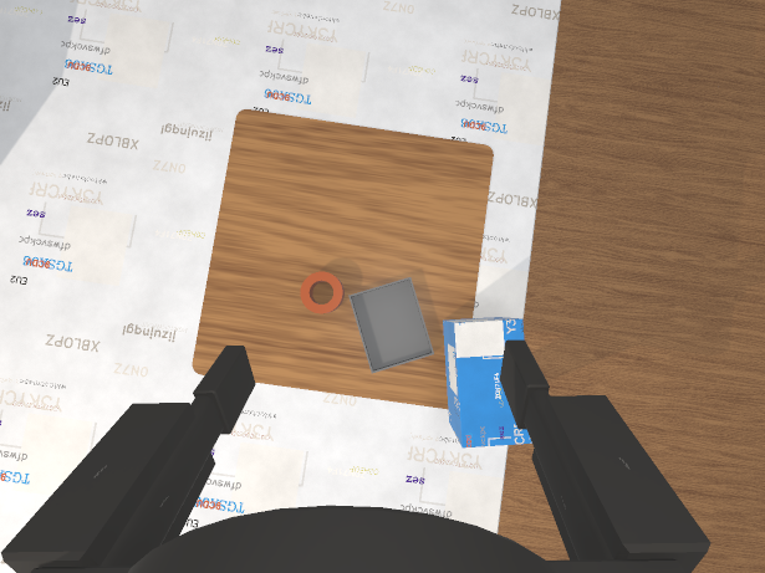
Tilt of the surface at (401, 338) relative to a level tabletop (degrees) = 0°
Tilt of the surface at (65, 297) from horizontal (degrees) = 0°
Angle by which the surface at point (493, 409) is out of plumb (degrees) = 90°
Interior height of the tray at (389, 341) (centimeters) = 1 cm
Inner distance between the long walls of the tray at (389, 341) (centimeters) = 8 cm
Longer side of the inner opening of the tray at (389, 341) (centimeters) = 10 cm
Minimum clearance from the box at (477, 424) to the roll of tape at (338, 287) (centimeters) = 14 cm
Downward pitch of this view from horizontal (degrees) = 86°
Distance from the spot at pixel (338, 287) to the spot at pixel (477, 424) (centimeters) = 24 cm
